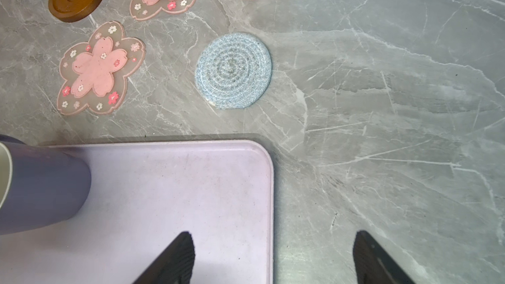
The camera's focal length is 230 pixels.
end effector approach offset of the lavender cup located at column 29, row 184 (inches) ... 4
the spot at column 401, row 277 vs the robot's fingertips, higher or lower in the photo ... lower
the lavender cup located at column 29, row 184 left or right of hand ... left
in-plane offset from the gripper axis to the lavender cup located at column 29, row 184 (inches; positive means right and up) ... -9, -3
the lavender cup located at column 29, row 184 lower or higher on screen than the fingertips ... higher
